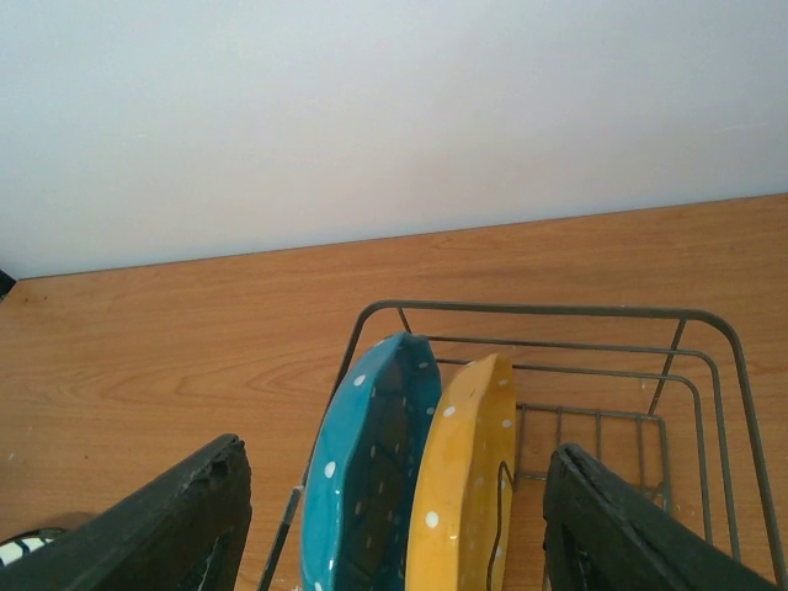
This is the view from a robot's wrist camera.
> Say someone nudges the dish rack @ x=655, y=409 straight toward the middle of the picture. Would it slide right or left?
left
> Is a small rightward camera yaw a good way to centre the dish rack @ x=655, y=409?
yes
